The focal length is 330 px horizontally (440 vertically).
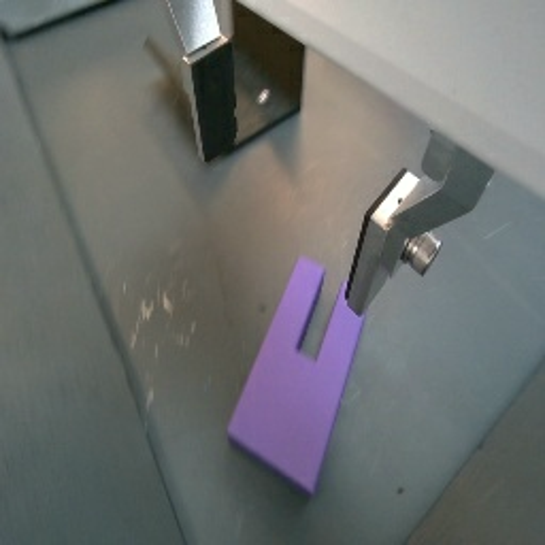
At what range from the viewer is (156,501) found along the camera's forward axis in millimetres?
171

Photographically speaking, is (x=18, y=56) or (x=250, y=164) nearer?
(x=250, y=164)

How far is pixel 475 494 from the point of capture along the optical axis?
16.9 cm

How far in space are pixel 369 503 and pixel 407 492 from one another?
0.074 feet

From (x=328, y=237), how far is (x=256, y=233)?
5.7 centimetres

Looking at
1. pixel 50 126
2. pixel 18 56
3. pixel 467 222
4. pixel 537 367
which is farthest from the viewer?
pixel 18 56

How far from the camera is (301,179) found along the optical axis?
290 millimetres

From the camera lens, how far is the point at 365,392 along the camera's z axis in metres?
0.21

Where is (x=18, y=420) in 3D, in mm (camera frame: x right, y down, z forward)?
(-116, 52, 153)

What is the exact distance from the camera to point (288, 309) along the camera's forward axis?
0.21m

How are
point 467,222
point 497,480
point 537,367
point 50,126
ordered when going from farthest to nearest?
point 50,126
point 467,222
point 537,367
point 497,480

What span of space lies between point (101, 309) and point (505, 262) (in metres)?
0.30

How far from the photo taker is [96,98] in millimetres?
342

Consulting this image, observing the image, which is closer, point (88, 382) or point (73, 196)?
point (88, 382)

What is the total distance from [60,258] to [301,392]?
0.18 m

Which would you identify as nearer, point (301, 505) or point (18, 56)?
point (301, 505)

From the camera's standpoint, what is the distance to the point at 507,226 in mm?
266

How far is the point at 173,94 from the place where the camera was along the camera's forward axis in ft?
1.13

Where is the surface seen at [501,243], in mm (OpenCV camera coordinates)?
(185, -17, 259)

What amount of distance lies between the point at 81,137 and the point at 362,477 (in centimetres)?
32.4

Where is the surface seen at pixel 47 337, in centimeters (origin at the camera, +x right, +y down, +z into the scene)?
(-12.5, 2.8, 18.8)

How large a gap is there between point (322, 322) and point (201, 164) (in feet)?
0.51

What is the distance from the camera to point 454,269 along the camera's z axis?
249 millimetres
